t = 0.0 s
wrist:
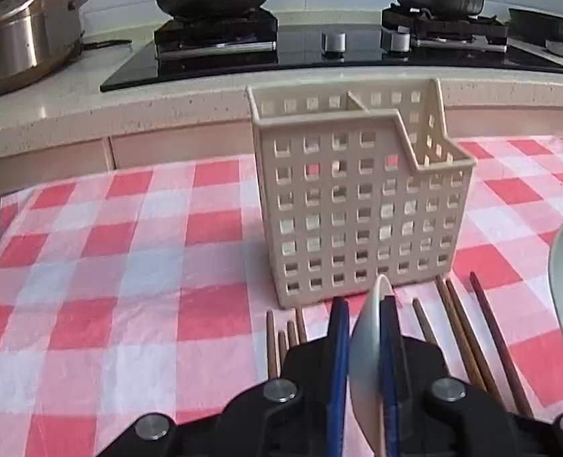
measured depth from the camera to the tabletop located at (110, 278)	35.4 cm
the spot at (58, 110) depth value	48.5 cm
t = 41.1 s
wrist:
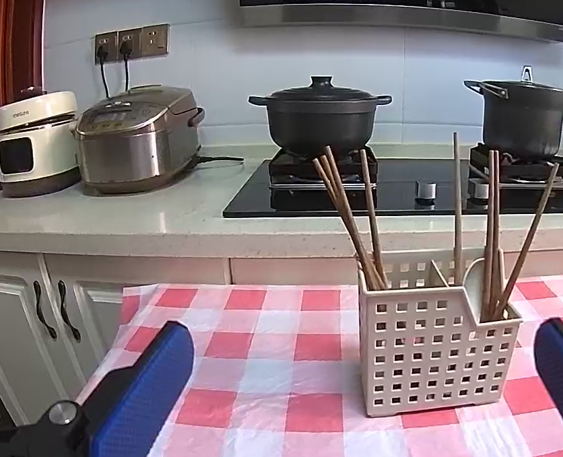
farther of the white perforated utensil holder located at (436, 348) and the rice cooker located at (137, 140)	The rice cooker
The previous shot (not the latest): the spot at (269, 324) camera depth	29.8 cm
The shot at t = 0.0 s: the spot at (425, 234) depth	28.9 cm
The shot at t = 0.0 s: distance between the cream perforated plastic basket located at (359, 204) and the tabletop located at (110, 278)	23.3 cm
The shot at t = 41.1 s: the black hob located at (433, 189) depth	67.5 cm
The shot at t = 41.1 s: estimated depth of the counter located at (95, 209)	78.0 cm
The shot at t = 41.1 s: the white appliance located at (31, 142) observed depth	86.0 cm
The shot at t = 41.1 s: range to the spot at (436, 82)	105.8 cm
